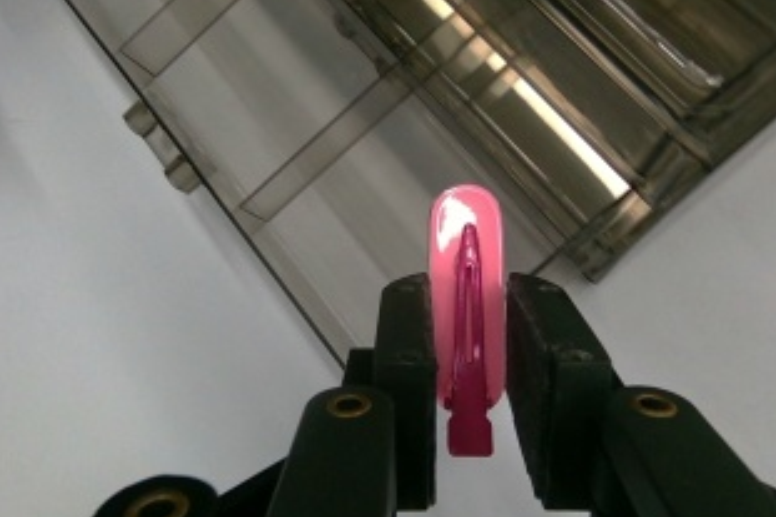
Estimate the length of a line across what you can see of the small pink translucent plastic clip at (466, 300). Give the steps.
Actual size ≈ 4.7 cm
Edges: (466, 186), (466, 455)
Size in the image = 455 − 186 = 269 px
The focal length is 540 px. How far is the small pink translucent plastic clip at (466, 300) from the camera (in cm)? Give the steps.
Depth = focal length × actual size ÷ size in the image = 540 × 4.7 ÷ 269 = 9.4 cm
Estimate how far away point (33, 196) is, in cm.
22.6
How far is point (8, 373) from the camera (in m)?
0.21
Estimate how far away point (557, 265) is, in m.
0.19
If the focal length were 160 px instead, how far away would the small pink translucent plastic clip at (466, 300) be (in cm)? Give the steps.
Depth = focal length × actual size ÷ size in the image = 160 × 4.7 ÷ 269 = 2.8 cm
